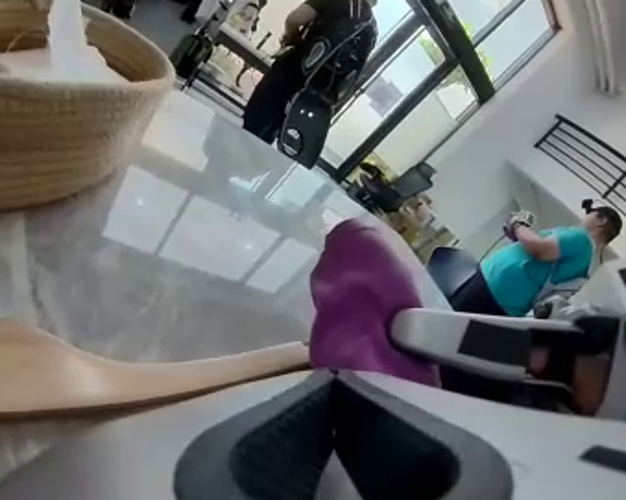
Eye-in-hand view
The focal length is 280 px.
0.2 m — is pixel x=161, y=345 closer than that to the camera?
1. No
2. Yes
Answer: 2. Yes
What's the depth of pixel x=421, y=216 in this frame?
1. 6.07 m
2. 3.92 m
Answer: 2. 3.92 m
Would you say pixel x=562, y=152 sits under 8 m away from the camera?
1. No
2. Yes
Answer: 2. Yes
Can you tell if pixel x=91, y=290 is closer to the camera than pixel x=495, y=48?
1. Yes
2. No
Answer: 1. Yes
